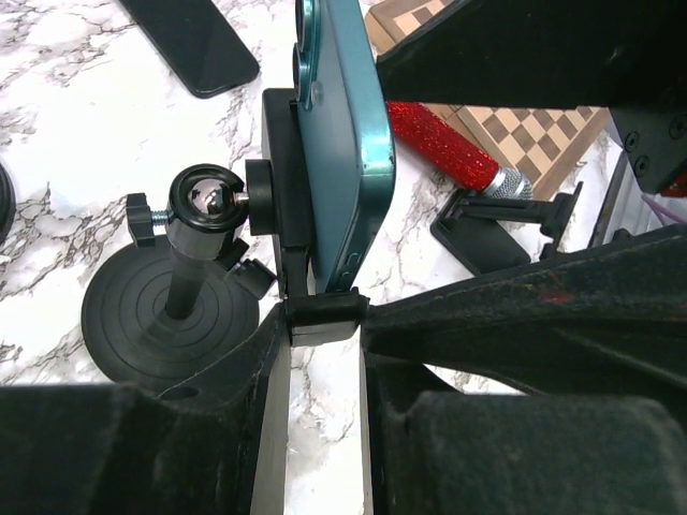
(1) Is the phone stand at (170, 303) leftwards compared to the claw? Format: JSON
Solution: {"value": true}
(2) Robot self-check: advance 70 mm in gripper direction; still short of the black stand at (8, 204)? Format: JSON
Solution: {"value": true}
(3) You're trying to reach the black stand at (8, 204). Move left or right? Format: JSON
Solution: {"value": "left"}
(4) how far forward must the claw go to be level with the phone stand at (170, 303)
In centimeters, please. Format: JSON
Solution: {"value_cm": 6}
